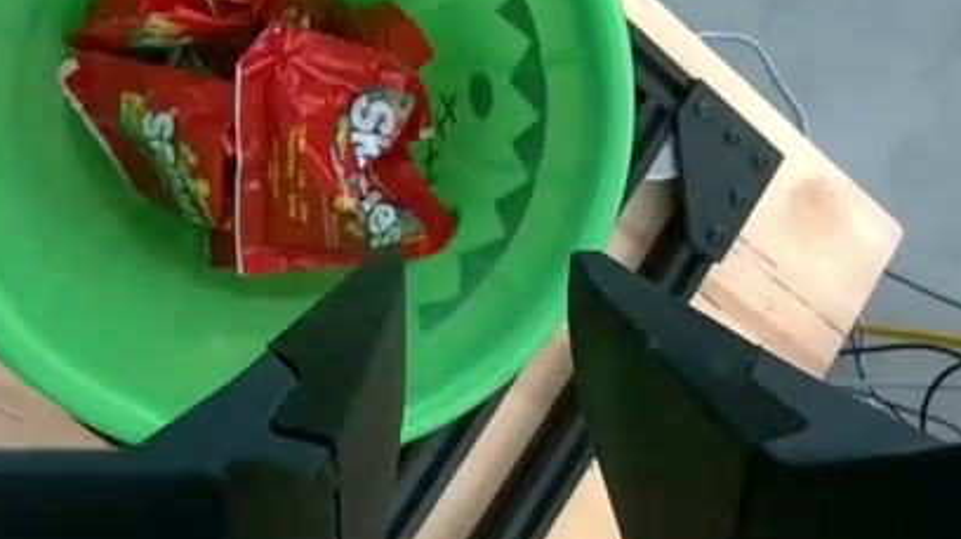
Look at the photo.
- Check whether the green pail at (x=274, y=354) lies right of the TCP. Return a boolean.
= False
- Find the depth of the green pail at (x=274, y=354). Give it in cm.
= 7.5
